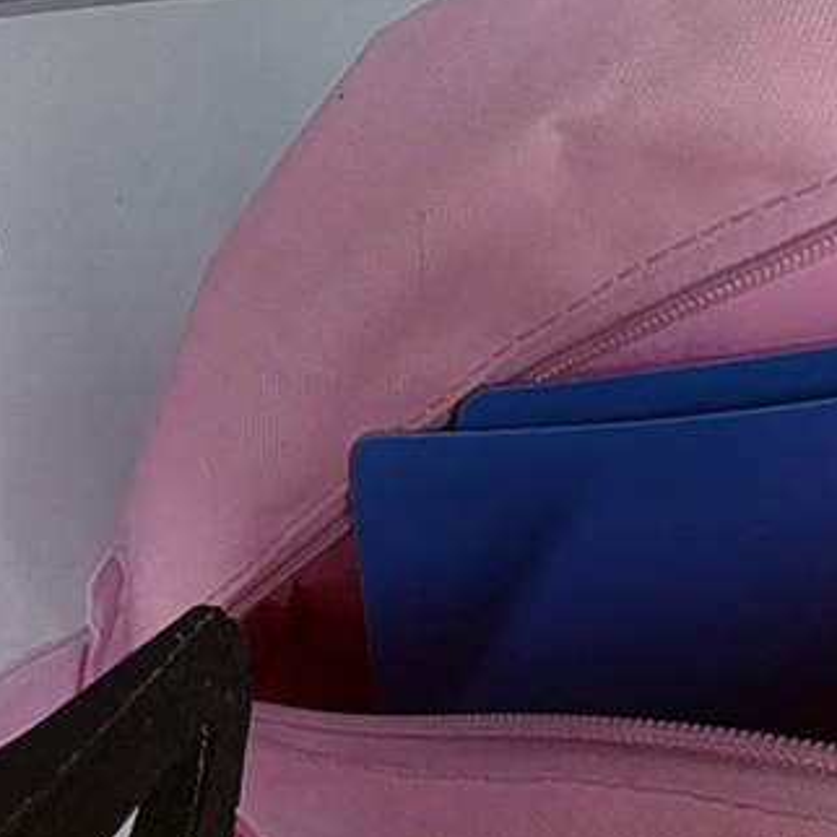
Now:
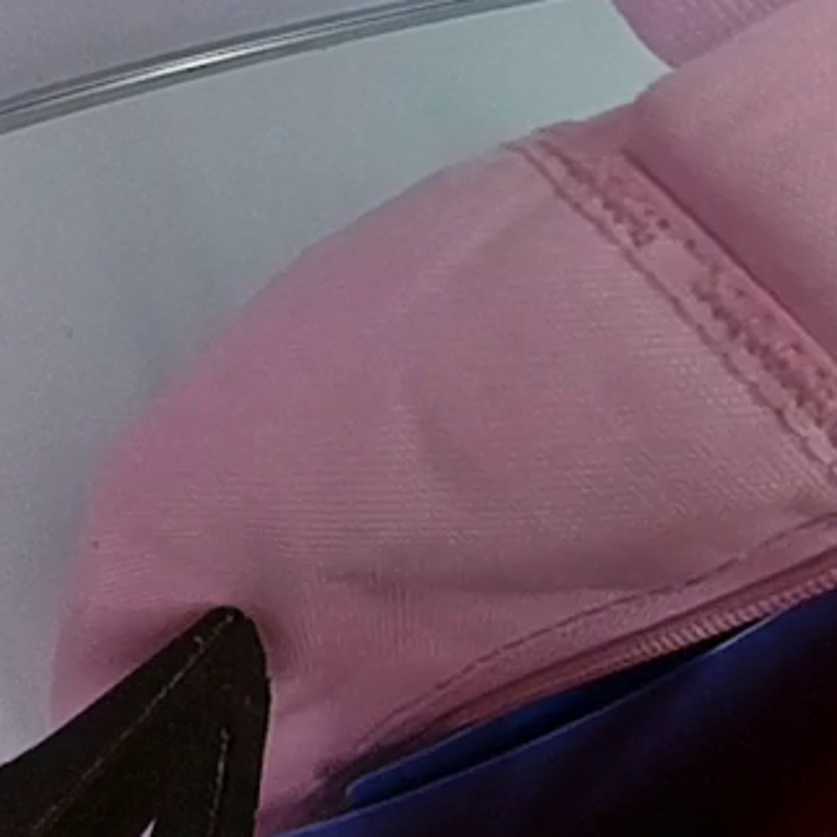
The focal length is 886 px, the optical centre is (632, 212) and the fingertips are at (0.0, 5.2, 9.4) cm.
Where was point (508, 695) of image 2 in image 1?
[629, 327]
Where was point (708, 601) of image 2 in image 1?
out of view
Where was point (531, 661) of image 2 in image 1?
[665, 283]
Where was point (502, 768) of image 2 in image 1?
[602, 439]
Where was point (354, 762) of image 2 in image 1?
[469, 391]
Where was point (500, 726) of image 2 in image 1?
[603, 391]
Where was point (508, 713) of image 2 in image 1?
[614, 375]
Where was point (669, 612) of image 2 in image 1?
[805, 224]
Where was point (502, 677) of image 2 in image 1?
[632, 302]
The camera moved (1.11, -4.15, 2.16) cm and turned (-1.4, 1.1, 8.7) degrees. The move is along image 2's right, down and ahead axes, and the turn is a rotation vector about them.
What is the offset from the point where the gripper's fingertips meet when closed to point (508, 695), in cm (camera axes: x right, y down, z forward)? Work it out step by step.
Same point in image 1: (629, 327)
Lens distortion: too large to triangulate
Estimated depth ≈ 8.2 cm
Right of the camera ≈ -1.3 cm
Down from the camera ≈ 5.0 cm
From the fingertips = (right, down, depth) − fingertips = (-1.3, 5.0, 8.2) − (0.0, 5.2, 9.4) = (-1.3, -0.2, -1.2) cm
If I closed now, would that point be between the fingertips? yes
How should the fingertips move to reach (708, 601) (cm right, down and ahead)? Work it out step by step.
Same point in image 1: out of view, so can't triangulate
Estimated depth ≈ 7.4 cm
Right of the camera ≈ 0.7 cm
Down from the camera ≈ 3.5 cm
From the fingertips = (right, down, depth) − fingertips = (0.7, 3.5, 7.4) − (0.0, 5.2, 9.4) = (0.7, -1.7, -2.0) cm
If I closed now, would that point be between the fingertips? no
